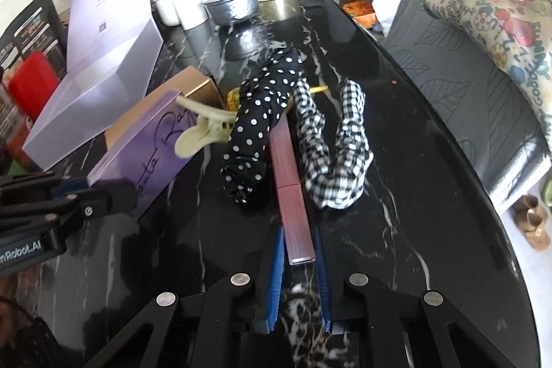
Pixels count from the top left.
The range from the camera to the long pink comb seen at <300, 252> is 5 inches.
